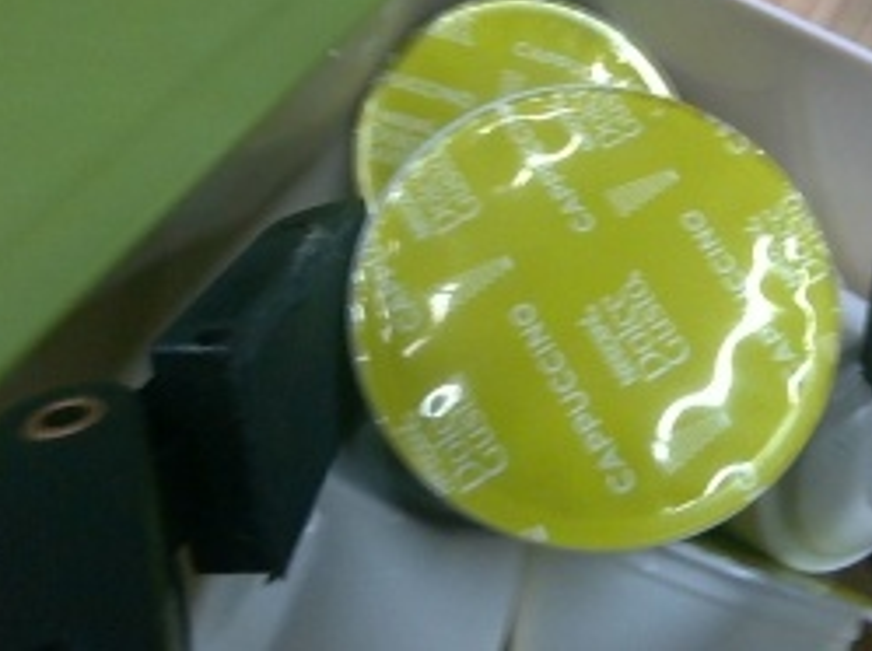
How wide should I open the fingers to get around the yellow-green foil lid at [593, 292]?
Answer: 5.2 cm.
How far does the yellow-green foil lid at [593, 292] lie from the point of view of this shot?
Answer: 8.3 cm.
